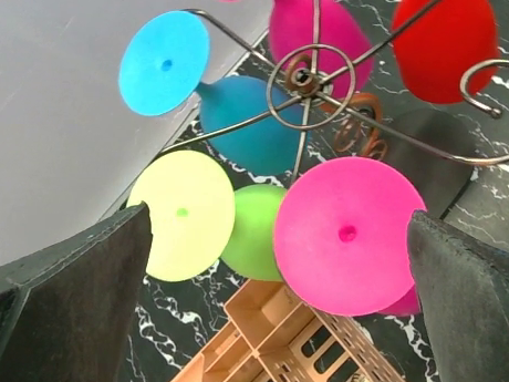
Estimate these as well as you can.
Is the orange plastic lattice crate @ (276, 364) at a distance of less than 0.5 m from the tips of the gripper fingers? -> Yes
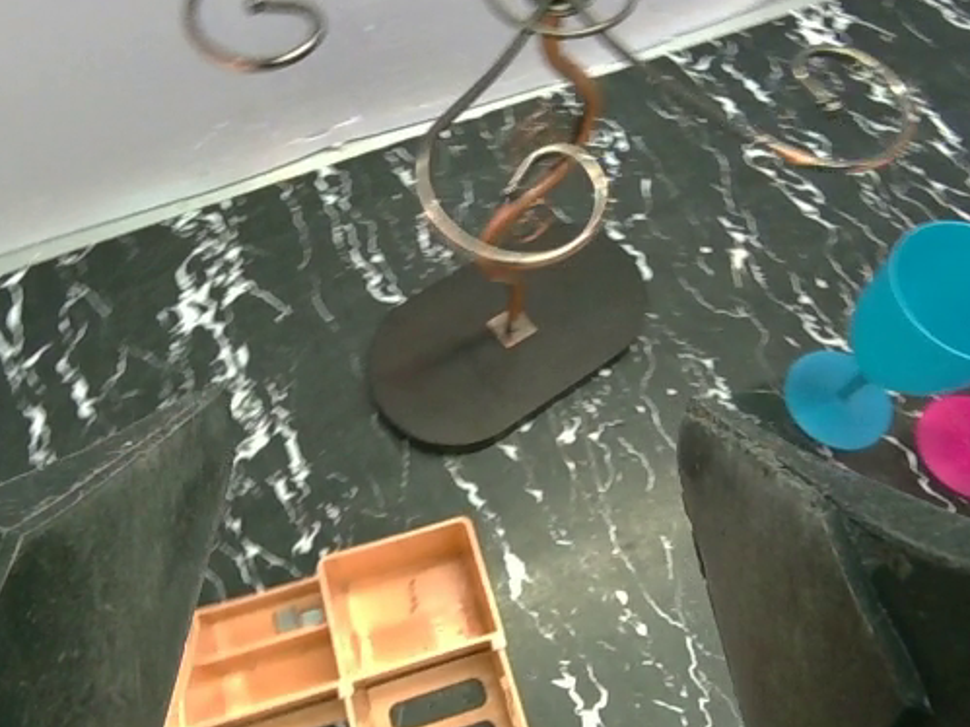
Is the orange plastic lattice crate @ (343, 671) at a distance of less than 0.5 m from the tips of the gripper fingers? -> Yes
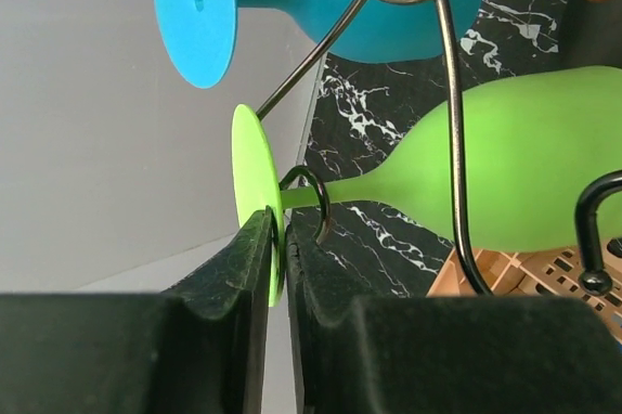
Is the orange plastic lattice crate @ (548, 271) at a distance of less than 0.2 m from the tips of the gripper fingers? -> No
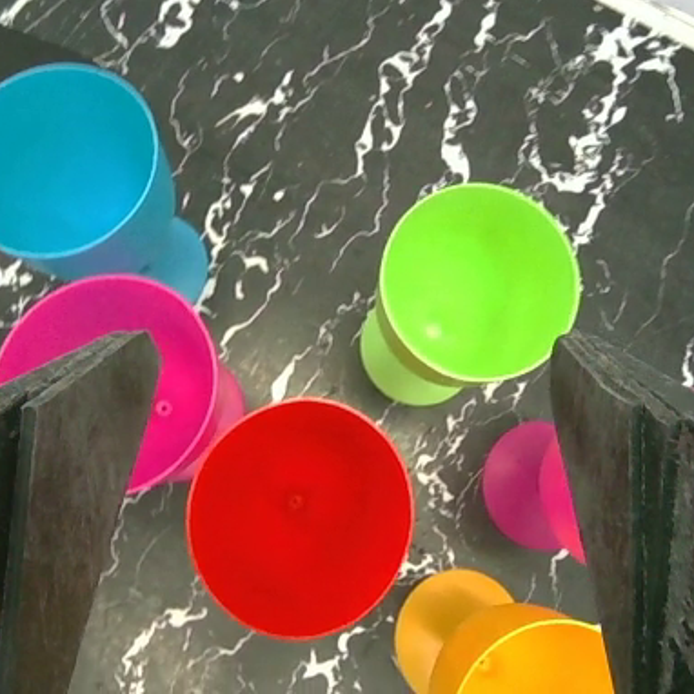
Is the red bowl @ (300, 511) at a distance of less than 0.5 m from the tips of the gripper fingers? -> Yes
